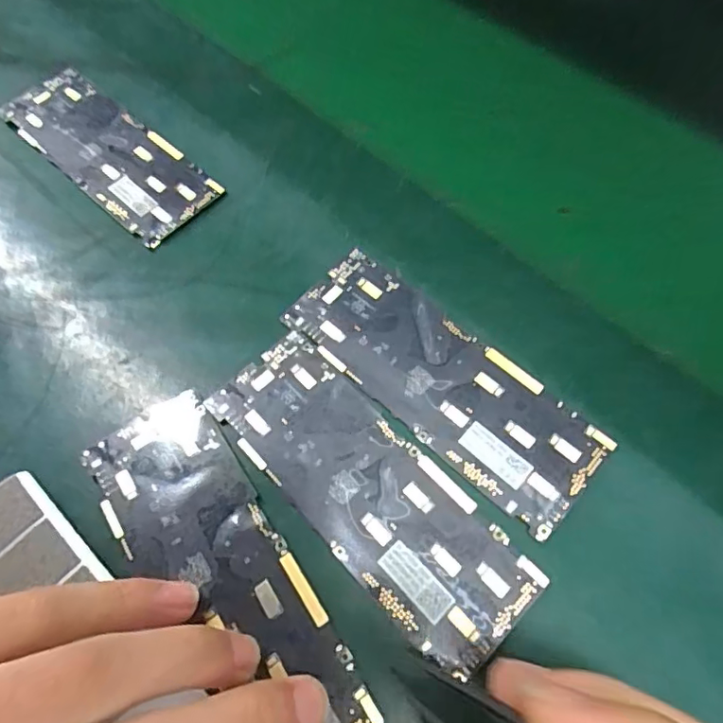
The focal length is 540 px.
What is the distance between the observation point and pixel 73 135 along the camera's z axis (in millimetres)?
262

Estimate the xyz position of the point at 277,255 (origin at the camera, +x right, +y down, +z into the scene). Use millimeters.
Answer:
(-36, -45, 231)

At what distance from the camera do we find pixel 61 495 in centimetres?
18.7

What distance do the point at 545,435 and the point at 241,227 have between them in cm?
15.3

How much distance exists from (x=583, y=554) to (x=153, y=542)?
0.459 feet

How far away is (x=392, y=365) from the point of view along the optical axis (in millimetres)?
207

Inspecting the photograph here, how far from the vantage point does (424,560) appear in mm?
177

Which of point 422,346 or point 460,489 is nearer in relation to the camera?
point 460,489

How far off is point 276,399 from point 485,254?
0.105 m

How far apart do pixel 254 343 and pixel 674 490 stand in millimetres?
157

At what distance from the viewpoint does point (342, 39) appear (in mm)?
393

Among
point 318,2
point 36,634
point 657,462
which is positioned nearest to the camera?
point 36,634

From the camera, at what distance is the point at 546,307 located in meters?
0.213

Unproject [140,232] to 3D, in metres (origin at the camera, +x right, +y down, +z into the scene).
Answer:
(-0.097, -0.057, 0.239)

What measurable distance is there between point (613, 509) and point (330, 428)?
0.325ft

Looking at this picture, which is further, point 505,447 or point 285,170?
point 285,170

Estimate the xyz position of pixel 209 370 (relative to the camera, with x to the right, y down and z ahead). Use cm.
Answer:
(-5.8, 0.3, 20.8)

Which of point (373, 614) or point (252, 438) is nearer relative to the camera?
point (373, 614)

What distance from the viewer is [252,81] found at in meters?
0.274

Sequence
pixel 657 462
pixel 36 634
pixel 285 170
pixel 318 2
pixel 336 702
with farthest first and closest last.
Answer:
pixel 318 2
pixel 285 170
pixel 657 462
pixel 336 702
pixel 36 634

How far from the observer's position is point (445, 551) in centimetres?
17.8

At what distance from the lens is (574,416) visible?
194 millimetres

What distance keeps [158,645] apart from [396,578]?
72 mm
